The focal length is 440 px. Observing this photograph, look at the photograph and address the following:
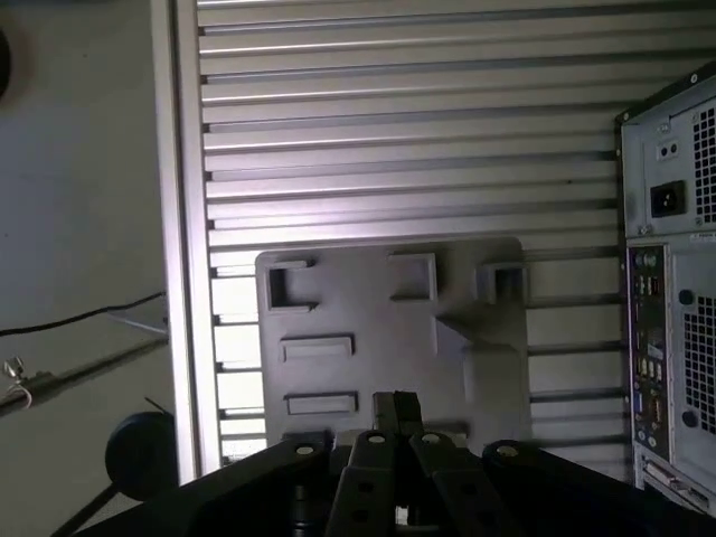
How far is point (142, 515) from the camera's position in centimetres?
8.2

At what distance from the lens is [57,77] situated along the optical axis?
1155mm

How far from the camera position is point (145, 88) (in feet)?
3.808

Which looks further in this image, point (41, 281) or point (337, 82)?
point (41, 281)

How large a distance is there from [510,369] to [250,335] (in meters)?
0.220

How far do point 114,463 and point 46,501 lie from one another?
0.849 feet

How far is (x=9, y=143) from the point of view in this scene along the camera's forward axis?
116.4 cm

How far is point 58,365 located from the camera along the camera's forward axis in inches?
46.80

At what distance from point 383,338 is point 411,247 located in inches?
3.01

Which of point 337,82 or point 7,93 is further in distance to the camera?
point 7,93

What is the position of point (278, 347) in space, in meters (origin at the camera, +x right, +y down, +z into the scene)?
(-0.065, 0.059, 0.355)

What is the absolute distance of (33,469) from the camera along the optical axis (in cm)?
120.0

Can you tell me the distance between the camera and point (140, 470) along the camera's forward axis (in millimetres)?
1152

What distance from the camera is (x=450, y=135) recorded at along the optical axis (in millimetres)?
360

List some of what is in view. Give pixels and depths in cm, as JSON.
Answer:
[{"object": "pale grey floor", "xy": [77, 168], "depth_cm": 116.4}]

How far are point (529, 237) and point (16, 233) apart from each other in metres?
1.340

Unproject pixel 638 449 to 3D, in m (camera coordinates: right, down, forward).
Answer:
(0.222, 0.140, 0.347)
